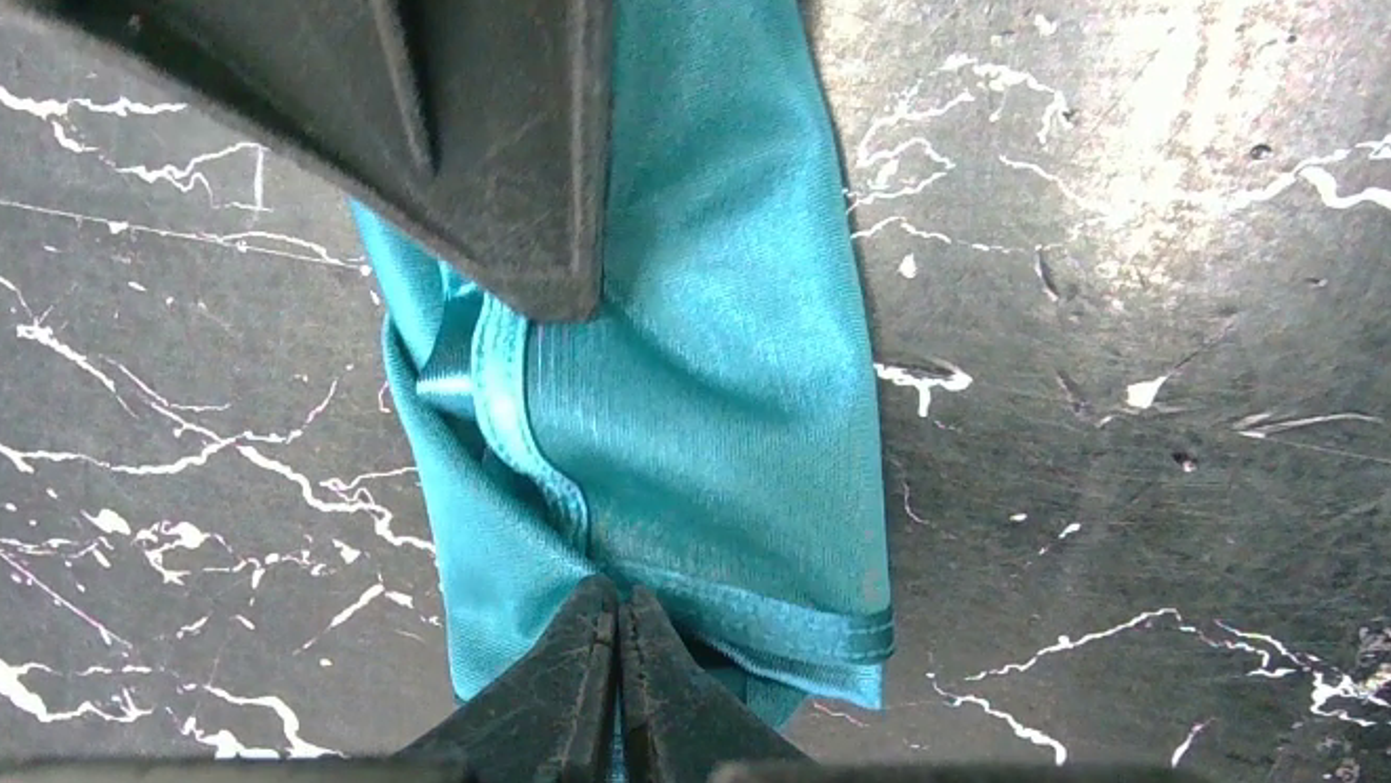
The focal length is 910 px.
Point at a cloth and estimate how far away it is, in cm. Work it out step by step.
Pixel: (649, 443)
Edges: (394, 404), (863, 321)
Apparent size = √((863 - 394)² + (404 - 321)²) = 476 px
Actual size ≈ 8.2 cm
Depth = focal length · actual size / apparent size = 910 · 8.2 / 476 = 15.7 cm
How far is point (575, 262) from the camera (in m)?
0.136
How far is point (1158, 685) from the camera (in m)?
0.159
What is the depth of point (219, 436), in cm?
19.9
